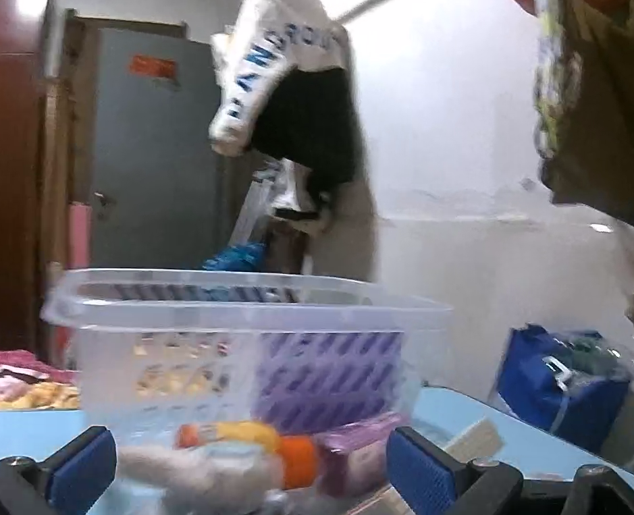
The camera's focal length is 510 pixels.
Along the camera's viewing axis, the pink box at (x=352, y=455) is 0.9 feet out.
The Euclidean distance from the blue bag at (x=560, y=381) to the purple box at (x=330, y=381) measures 1.9 feet.
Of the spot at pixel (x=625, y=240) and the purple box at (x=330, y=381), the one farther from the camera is the spot at pixel (x=625, y=240).
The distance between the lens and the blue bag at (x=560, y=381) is 2.4 feet.
